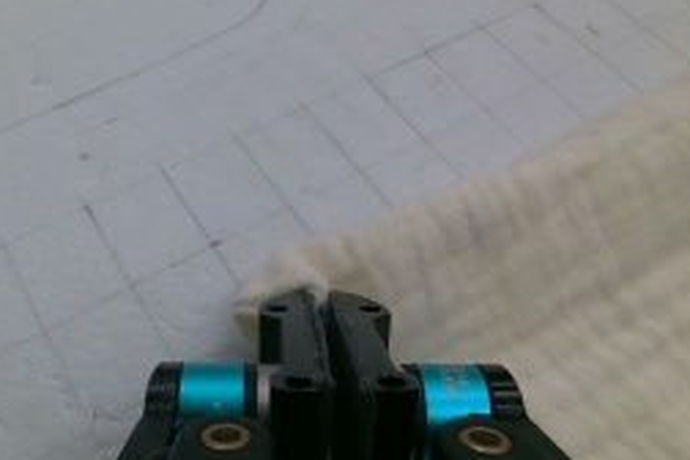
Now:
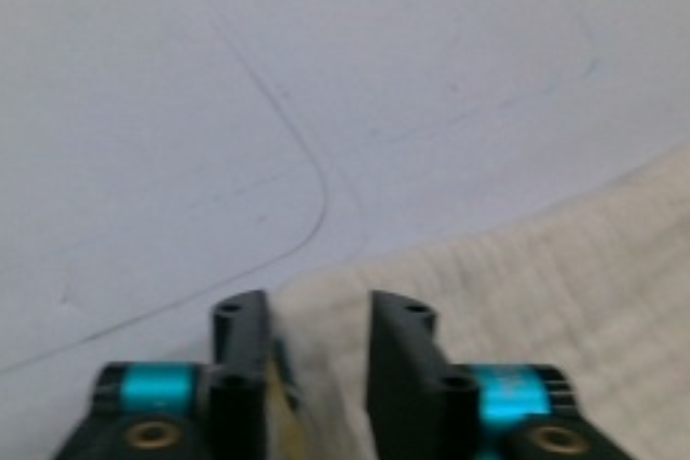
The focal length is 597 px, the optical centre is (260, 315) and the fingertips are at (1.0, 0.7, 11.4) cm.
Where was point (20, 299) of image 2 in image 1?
out of view
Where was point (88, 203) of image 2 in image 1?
[50, 6]
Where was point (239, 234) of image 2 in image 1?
[190, 15]
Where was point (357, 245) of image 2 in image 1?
[300, 10]
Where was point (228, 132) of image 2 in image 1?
out of view
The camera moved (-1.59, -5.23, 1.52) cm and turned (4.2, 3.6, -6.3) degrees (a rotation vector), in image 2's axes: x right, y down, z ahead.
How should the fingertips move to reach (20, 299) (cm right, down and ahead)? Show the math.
In image 1: out of view, so can't triangulate
Depth: about 13.6 cm
Right of the camera = (x - centre x) * depth / focal length = (20 - 260) * 13.6 / 597 = -5.5 cm
Down from the camera = (y - centre y) * depth / focal length = (299 - 315) * 13.6 / 597 = -0.4 cm
Offset = (right, down, depth) - fingertips = (-5.5, -0.4, 13.6) - (1.0, 0.7, 11.4) = (-6.5, -1.1, 2.2) cm
Would closing now pinch that exact spot? no
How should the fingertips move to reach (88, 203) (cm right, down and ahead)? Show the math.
In image 1: (50, 6)
Lens distortion: small
Without the rotation = (50, 6) rotated by (-4.2, -3.6, 6.3) degrees = (48, 31)
Shift in y = 31 - 203 = -172 px
Pixels from centre = 31 - 315 = -284 px
Depth = (focal length * move down - pixels from centre * move ahead) / shift = (597 * (-5.23) - (-284) * 1.52) / (-172) = (-3122.31 - (-431.68)) / (-172) = -2690.63 / (-172) = 15.6 cm
Right of the camera = (x - centre x) * depth / focal length = (88 - 260) * 15.6 / 597 = -4.5 cm
Down from the camera = (y - centre y) * depth / focal length = (203 - 315) * 15.6 / 597 = -2.9 cm
Offset = (right, down, depth) - fingertips = (-4.5, -2.9, 15.6) - (1.0, 0.7, 11.4) = (-5.5, -3.6, 4.2) cm
Would closing now pinch that exact spot? no
